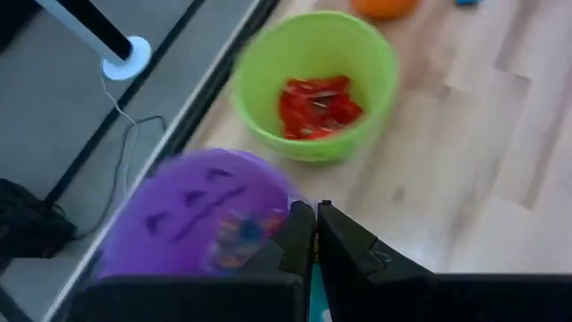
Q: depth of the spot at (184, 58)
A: Roughly 155.1 cm from the viewpoint.
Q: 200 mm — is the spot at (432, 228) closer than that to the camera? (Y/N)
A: N
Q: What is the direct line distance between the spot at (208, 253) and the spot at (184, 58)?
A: They're about 146.6 cm apart.
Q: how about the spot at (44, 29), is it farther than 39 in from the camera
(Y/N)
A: Y
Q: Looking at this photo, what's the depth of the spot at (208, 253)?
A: It's 33.4 cm away.
